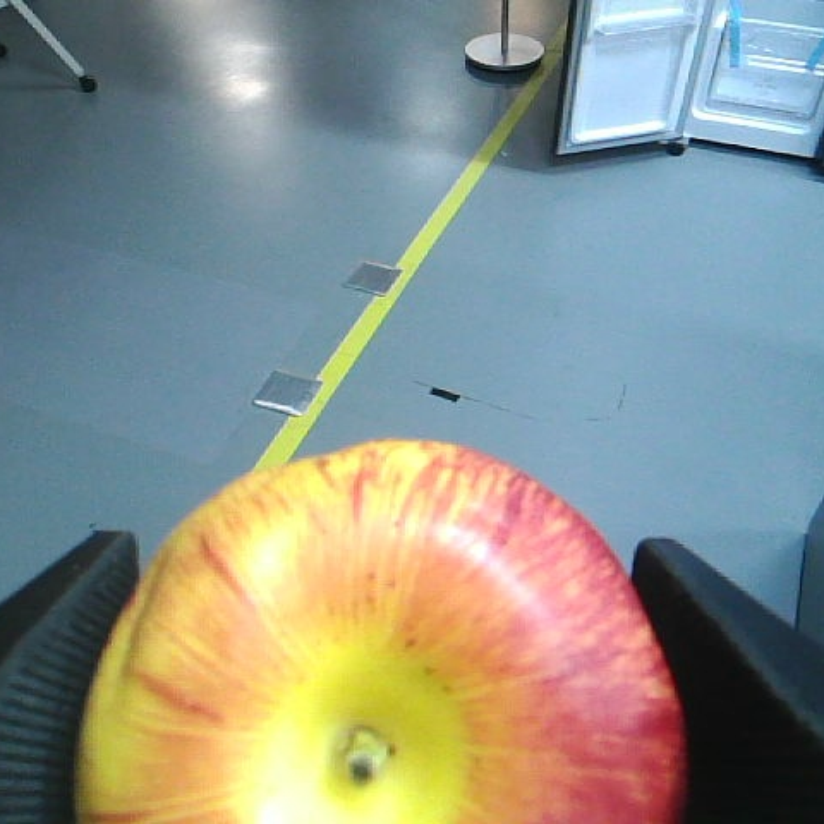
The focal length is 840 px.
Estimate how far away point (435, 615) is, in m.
0.091
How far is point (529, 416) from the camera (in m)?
1.747
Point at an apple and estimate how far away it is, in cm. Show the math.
Location: (385, 634)
Edge pixels: (114, 632), (651, 632)
Size in the image = 651 − 114 = 537 px
Real size ≈ 6.1 cm
Distance from the camera = focal length × real size ÷ size in the image = 840 × 6.1 ÷ 537 = 9.5 cm
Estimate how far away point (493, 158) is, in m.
2.510
